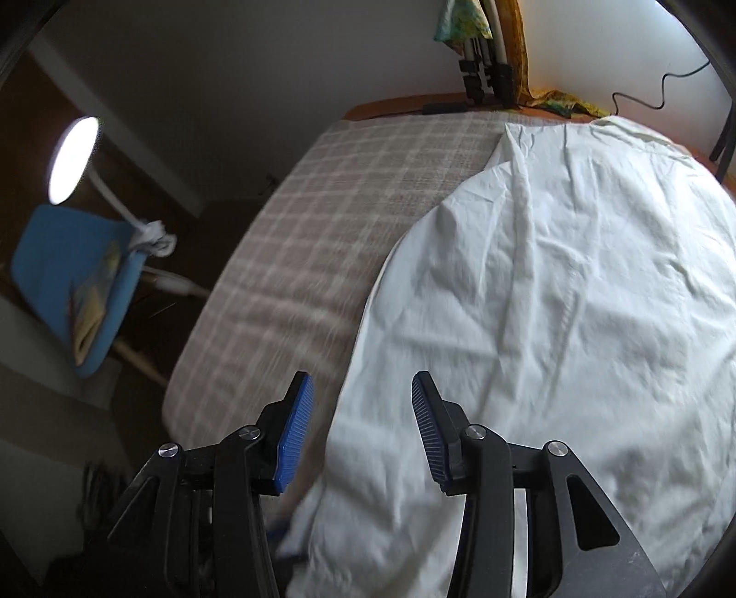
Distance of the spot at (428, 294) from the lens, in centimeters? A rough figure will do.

21 cm

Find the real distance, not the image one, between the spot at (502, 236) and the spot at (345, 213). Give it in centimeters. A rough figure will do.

17 cm

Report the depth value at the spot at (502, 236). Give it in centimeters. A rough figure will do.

20 cm

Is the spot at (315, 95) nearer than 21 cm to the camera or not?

no

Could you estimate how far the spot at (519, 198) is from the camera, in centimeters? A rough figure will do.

20 cm

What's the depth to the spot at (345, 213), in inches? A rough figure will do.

12 in

